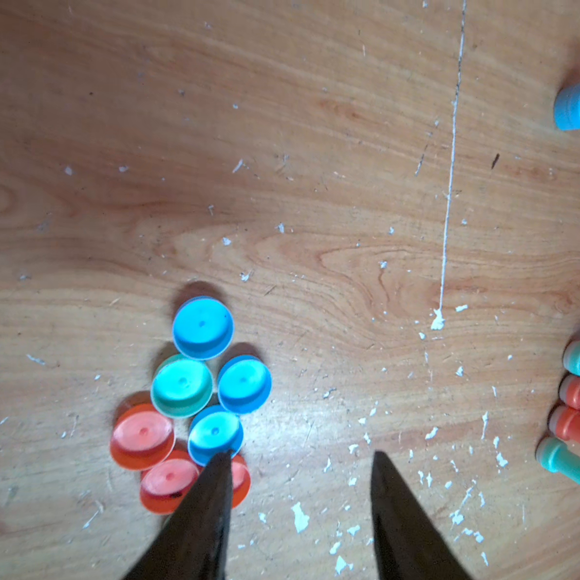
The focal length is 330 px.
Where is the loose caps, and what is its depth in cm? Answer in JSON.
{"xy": [181, 385], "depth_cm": 15.2}
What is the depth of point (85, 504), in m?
0.147
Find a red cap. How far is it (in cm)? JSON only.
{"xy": [162, 485], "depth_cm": 15.7}
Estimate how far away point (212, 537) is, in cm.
7.9
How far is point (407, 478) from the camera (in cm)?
22.6
